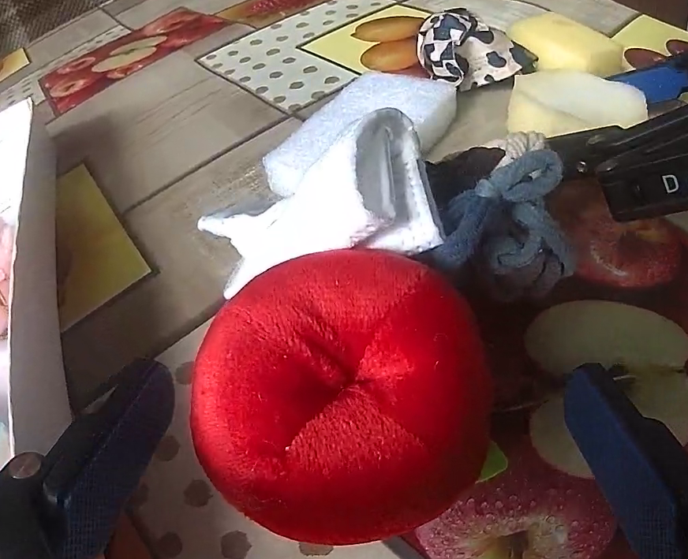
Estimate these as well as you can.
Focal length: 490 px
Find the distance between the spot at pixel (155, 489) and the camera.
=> 128 mm, roughly.
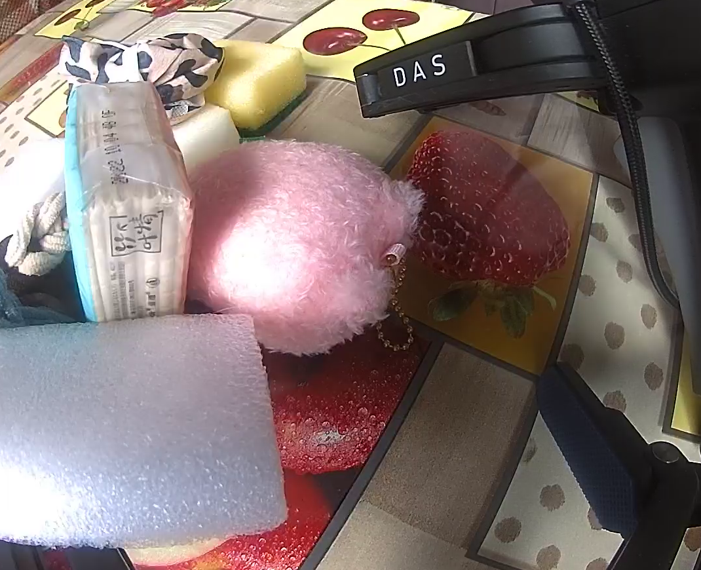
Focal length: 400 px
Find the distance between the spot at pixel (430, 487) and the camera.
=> 108 mm, roughly.
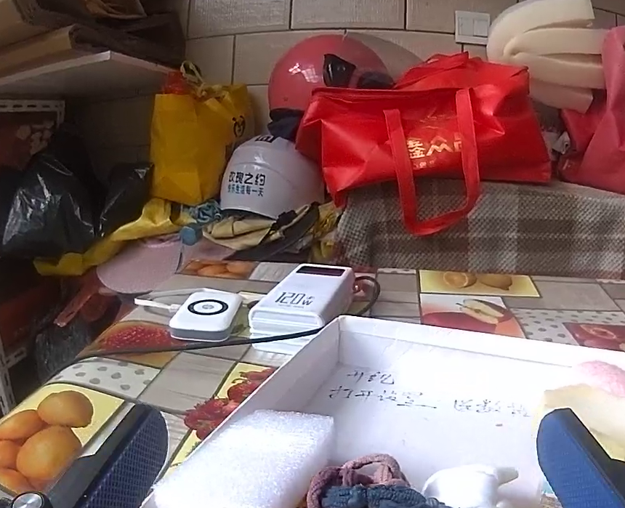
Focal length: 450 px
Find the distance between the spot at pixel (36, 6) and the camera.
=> 524 mm, roughly.
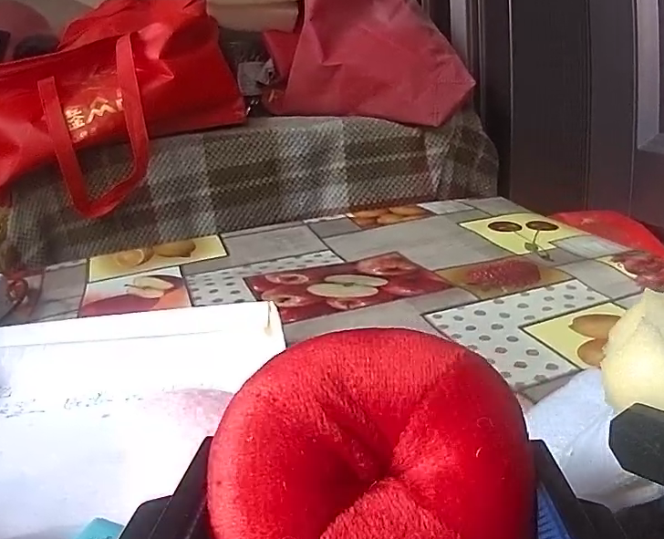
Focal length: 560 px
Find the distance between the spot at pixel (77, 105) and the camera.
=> 663 mm, roughly.
